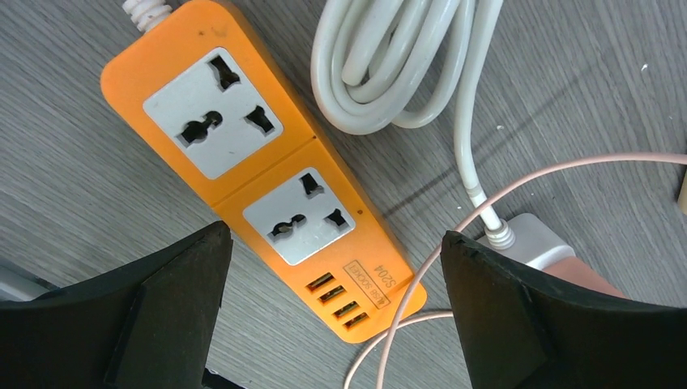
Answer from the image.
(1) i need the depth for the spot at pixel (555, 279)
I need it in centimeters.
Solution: Around 9.3 centimeters
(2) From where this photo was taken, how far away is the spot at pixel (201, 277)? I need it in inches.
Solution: Around 4.6 inches
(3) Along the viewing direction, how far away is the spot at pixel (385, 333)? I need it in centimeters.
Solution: Around 21.8 centimeters
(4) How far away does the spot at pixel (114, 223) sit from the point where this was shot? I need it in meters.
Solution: Around 0.161 meters
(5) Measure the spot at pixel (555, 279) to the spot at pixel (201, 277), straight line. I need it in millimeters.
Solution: Around 108 millimeters
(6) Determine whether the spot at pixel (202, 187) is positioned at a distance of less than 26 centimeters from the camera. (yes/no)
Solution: Yes
